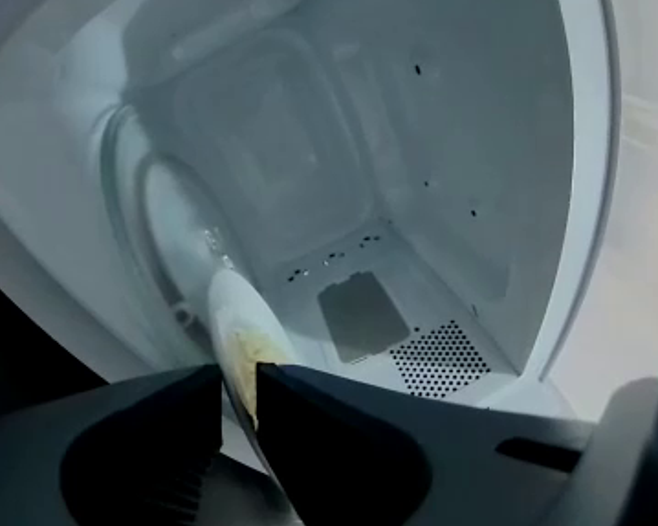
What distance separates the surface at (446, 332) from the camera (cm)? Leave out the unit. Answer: 25
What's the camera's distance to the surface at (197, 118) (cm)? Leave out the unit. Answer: 24
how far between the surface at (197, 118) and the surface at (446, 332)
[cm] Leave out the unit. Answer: 32
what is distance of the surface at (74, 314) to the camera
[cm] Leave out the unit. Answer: 7
